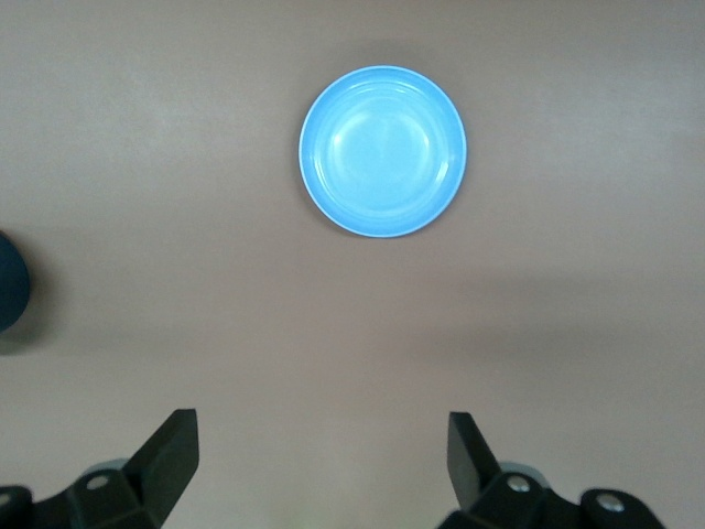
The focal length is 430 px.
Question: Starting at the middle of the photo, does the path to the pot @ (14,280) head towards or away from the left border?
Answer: Towards.

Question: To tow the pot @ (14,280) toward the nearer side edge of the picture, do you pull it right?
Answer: No.

